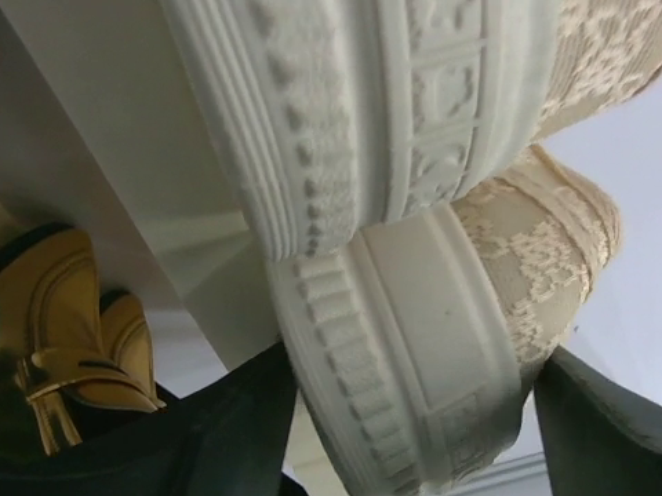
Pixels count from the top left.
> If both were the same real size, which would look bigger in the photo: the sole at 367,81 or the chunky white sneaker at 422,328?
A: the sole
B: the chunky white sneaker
A: the sole
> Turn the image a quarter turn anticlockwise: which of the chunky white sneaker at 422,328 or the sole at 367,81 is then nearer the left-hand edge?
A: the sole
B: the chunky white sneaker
A: the sole
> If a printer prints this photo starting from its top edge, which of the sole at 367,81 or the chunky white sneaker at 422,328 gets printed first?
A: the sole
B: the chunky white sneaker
A: the sole
